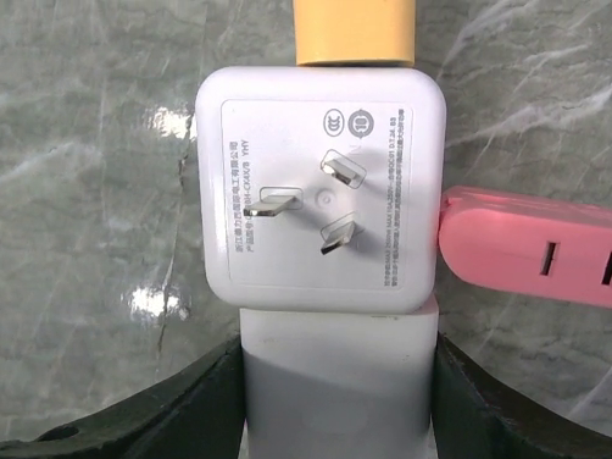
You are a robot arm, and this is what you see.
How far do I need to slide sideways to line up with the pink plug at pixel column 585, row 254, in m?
0.056 m to the right.
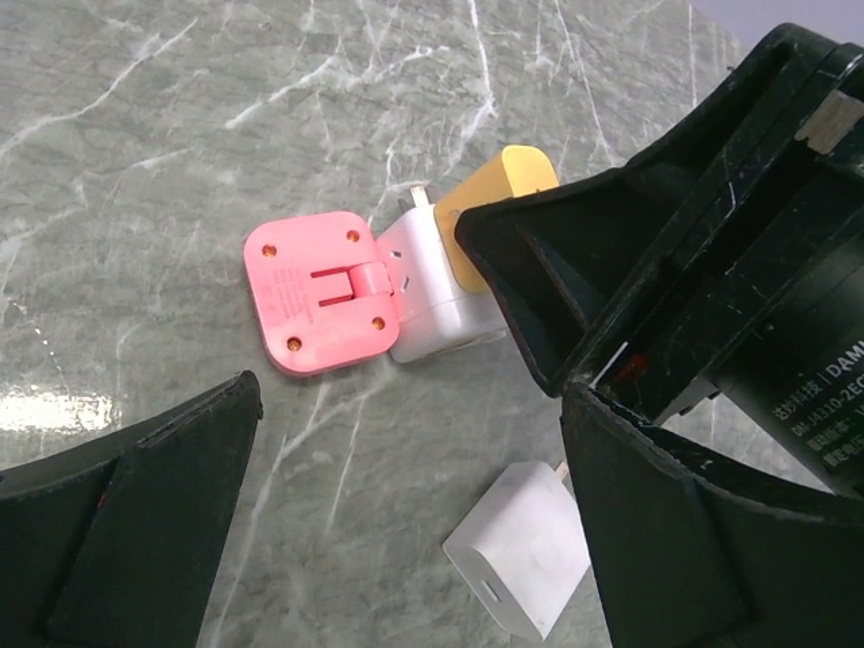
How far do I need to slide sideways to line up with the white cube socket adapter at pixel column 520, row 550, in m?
0.045 m to the right.
